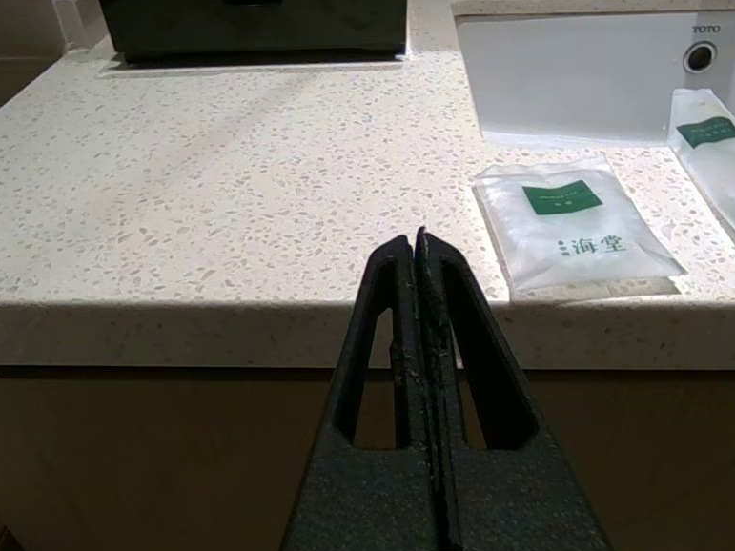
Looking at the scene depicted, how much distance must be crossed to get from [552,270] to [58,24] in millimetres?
440

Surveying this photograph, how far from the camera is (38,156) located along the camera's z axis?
14.00 inches

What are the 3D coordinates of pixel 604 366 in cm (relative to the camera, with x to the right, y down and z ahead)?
(10.0, 3.9, 26.3)

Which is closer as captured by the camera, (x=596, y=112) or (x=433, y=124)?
(x=433, y=124)

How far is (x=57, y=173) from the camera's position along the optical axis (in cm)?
33.8

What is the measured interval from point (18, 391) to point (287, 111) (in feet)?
0.72

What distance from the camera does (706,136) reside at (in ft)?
1.06

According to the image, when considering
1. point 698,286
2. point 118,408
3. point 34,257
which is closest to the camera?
point 698,286

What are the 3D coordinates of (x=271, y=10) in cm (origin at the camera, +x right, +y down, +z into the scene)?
(-6.7, -18.4, 43.2)

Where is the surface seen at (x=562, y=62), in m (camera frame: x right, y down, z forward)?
(0.187, -0.204, 0.599)

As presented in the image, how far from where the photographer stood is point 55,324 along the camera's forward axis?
0.26 metres

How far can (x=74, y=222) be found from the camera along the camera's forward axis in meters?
0.30

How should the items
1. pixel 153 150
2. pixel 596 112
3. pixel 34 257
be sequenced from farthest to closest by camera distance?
pixel 596 112 > pixel 153 150 > pixel 34 257

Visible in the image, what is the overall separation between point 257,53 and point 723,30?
434 millimetres

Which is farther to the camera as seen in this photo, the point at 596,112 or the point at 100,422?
the point at 596,112

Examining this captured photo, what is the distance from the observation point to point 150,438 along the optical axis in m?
0.32

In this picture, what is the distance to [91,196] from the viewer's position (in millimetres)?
319

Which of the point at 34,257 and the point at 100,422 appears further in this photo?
the point at 100,422

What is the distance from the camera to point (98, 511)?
0.38 metres

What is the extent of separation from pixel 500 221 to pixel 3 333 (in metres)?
0.22

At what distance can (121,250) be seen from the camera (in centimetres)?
28.0

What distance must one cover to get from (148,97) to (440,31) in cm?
24.0

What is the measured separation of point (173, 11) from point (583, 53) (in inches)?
14.85
